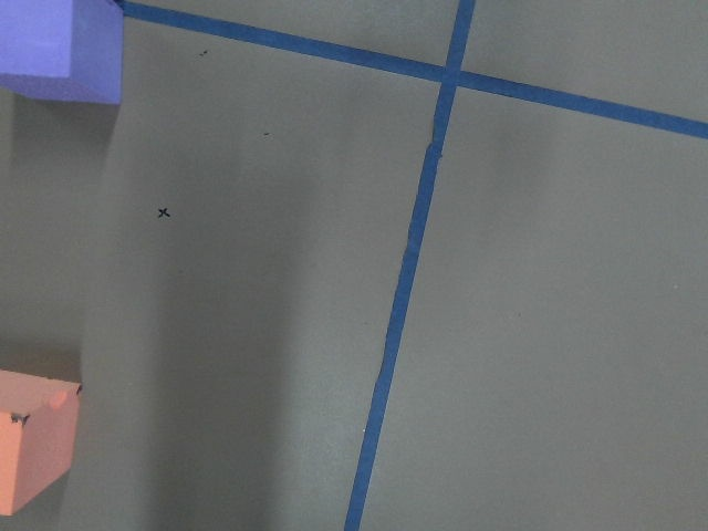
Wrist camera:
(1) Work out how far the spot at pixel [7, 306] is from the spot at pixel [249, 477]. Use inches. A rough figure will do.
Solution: 8 in
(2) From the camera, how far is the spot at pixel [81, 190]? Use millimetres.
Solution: 336 mm
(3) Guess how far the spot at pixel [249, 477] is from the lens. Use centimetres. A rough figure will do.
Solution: 35 cm
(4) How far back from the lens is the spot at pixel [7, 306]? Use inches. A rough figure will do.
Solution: 13 in
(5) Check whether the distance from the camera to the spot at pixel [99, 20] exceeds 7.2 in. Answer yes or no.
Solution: Yes
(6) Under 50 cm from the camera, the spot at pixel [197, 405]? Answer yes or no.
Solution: Yes
